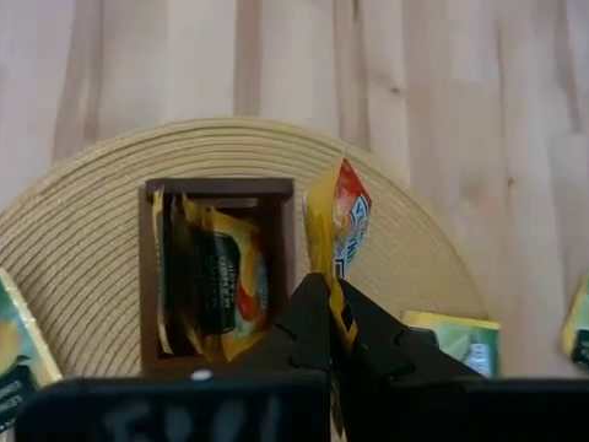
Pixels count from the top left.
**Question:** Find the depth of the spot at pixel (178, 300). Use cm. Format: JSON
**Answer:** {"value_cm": 16.3}

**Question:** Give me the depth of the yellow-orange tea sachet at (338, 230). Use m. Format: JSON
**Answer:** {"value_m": 0.115}

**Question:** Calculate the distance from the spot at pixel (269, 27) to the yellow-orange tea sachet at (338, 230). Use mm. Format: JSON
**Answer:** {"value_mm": 220}

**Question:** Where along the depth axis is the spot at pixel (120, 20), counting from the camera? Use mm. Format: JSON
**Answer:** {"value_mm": 253}

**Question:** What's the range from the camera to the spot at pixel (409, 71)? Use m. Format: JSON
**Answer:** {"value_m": 0.309}

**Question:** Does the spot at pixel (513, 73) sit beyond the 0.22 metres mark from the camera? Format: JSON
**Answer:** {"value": true}

